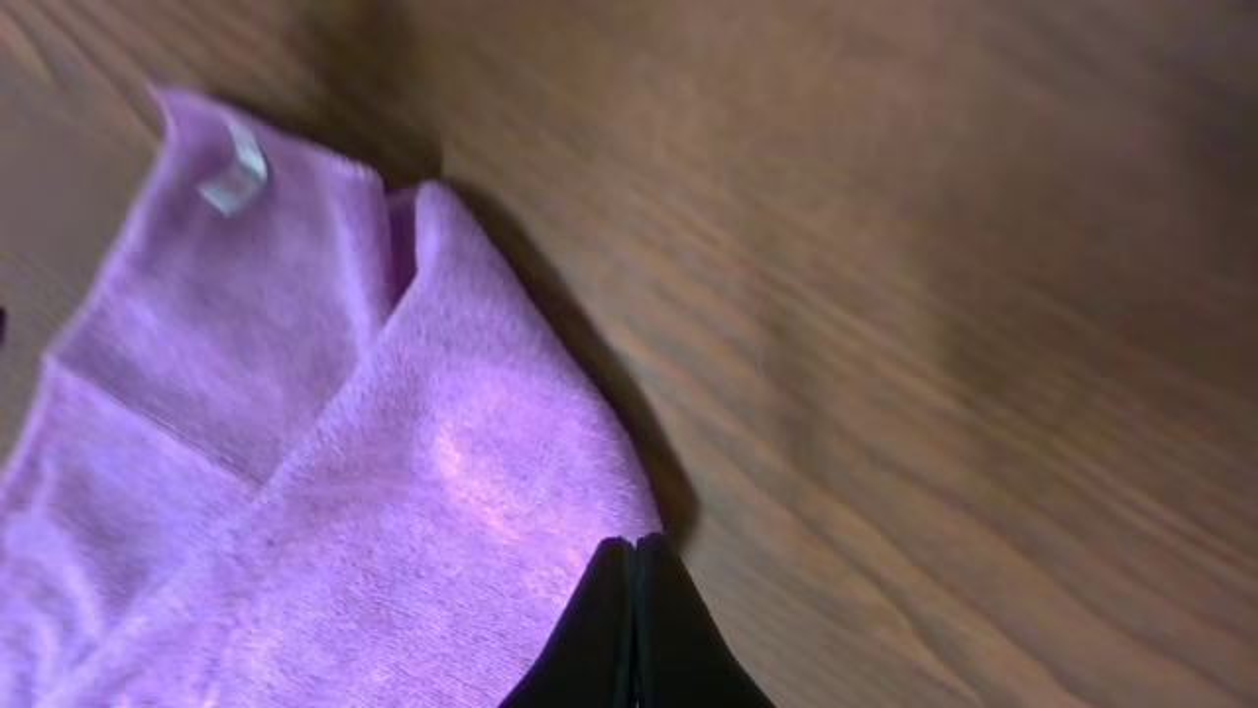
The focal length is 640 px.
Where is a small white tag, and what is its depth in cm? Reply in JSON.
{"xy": [228, 189], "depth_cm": 26.4}
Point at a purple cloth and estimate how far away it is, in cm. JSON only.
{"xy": [321, 482], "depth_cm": 24.3}
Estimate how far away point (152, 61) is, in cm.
27.3
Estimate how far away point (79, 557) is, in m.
0.275
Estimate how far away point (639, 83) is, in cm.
23.6
